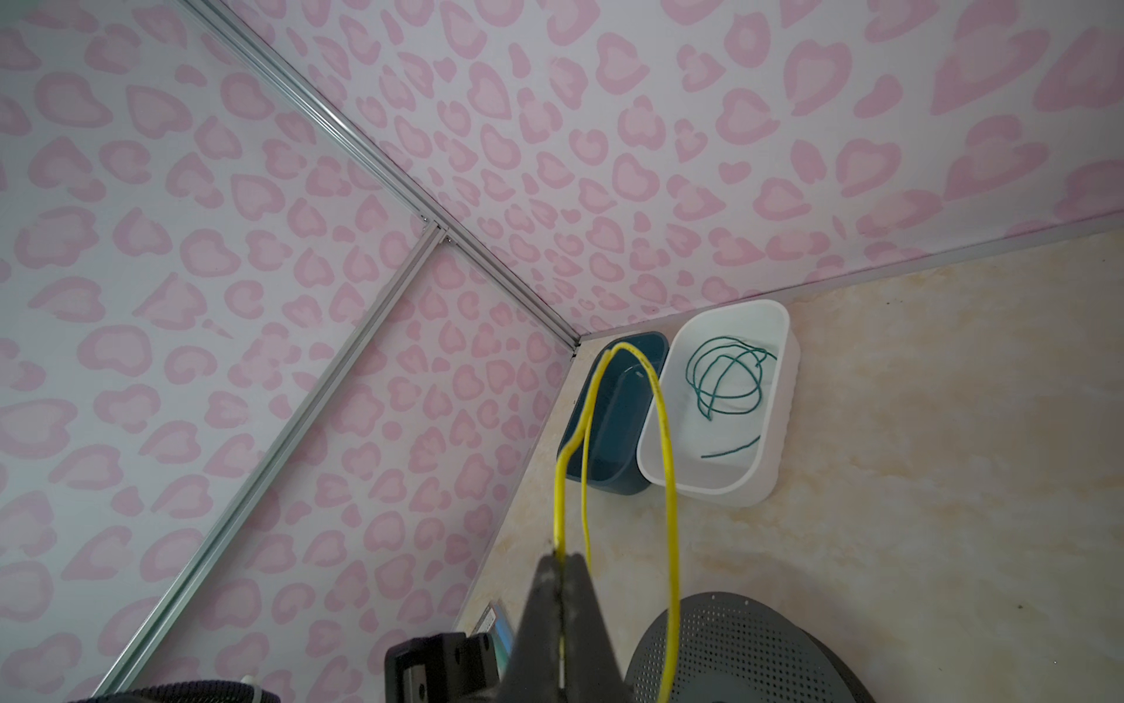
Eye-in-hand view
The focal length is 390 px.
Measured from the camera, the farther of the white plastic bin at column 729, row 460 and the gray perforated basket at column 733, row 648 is the white plastic bin.
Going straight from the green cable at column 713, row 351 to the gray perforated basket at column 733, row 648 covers 35.5 cm.
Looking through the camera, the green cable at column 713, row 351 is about 57.9 cm away.
